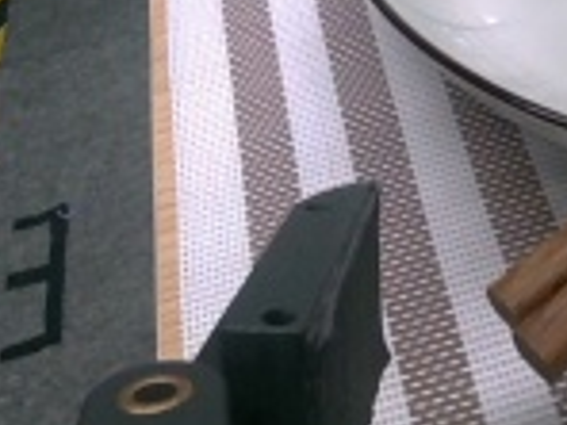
From this vantage point, how far off is the spot at 178,239?
Answer: 178 millimetres
In this picture, how far from the camera is the spot at 220,254?
Answer: 171 millimetres
the depth at the spot at 450,354?
Answer: 141 millimetres
Can you measure the spot at 450,354 to the spot at 423,258?
Answer: 21 millimetres
Say the depth of the spot at 40,246.
Answer: 1096 millimetres
